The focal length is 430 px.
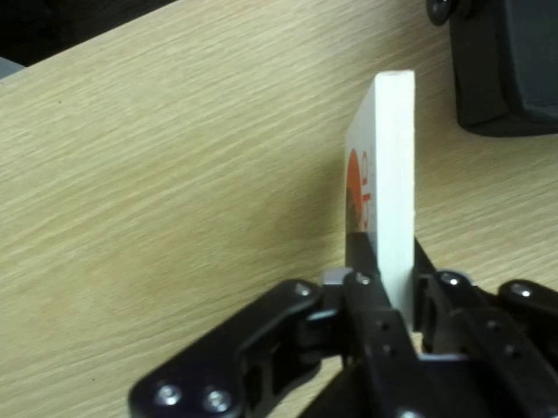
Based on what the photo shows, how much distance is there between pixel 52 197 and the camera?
26.8 cm

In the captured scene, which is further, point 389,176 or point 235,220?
point 235,220

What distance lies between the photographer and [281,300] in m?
0.12

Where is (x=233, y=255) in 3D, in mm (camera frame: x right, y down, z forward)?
(-27, 28, 263)

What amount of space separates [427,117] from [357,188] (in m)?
0.10

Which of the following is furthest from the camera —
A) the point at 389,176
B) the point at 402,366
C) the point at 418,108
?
the point at 418,108

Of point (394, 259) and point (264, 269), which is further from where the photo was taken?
point (264, 269)

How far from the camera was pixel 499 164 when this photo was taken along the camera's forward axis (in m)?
0.25

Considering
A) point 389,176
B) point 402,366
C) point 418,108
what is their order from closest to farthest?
point 402,366 → point 389,176 → point 418,108

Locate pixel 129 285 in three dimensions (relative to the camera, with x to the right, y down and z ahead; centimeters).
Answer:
(-9.2, 4.7, 26.9)

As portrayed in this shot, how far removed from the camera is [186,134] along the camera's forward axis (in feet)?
0.85

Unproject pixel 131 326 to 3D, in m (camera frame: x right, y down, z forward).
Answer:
(-0.091, 0.073, 0.271)

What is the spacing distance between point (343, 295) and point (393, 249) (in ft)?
0.10

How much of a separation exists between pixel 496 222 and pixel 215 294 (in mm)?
178

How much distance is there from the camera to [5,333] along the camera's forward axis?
10.90 inches

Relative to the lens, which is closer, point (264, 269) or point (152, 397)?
point (152, 397)

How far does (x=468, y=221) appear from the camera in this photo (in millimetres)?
252

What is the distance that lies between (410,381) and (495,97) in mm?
170

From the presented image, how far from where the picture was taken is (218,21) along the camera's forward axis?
25.2cm

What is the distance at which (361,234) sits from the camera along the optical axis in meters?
0.16

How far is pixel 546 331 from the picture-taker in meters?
0.11

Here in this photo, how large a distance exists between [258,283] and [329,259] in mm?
46

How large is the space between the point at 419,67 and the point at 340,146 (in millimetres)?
65
